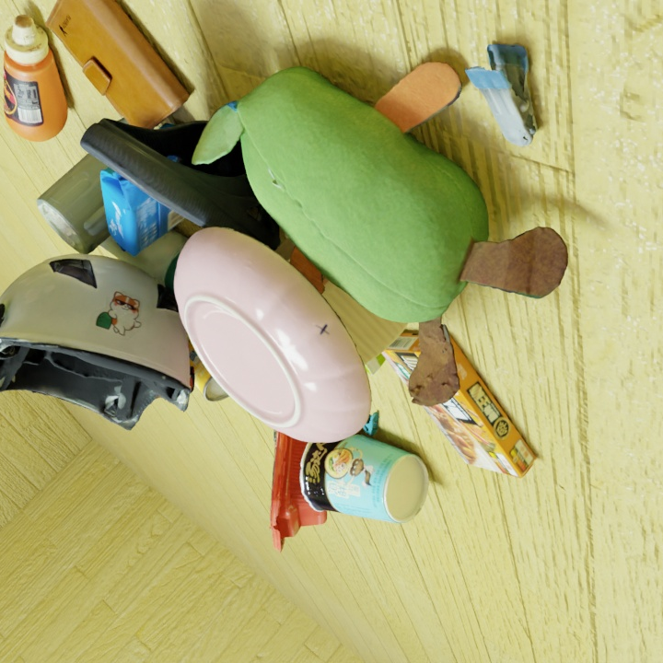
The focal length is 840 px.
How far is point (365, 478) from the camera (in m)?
0.92
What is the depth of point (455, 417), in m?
0.73
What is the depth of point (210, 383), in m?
0.97
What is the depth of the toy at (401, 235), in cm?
54.4
